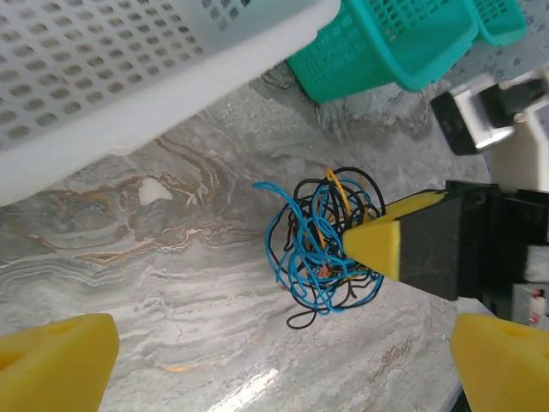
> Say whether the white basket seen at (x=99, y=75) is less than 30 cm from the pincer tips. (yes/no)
Yes
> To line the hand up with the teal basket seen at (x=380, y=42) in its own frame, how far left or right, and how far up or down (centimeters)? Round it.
right by 7; up by 7
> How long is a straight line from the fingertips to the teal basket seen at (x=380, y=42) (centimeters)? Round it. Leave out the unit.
22
